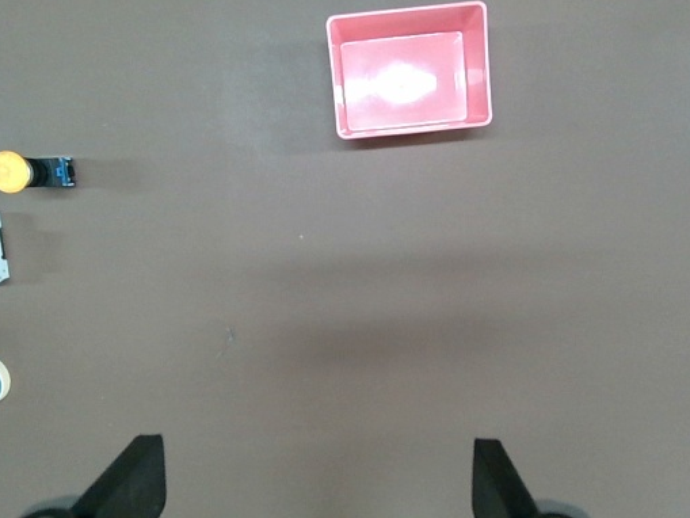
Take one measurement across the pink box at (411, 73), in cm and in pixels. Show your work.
True size ≈ 12.0 cm
Edge pixels: (405, 9), (417, 132)
Apparent size = √((417 - 405)² + (132 - 9)²) = 124 px
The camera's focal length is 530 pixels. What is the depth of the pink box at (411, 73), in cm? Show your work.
Distance = focal length × true size / apparent size = 530 × 12.0 / 124 = 51.3 cm
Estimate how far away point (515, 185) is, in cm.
56.3
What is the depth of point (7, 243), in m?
0.576
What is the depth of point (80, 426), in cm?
61.4
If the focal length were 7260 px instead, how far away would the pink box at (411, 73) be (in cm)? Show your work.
Distance = focal length × true size / apparent size = 7260 × 12.0 / 124 = 702.6 cm
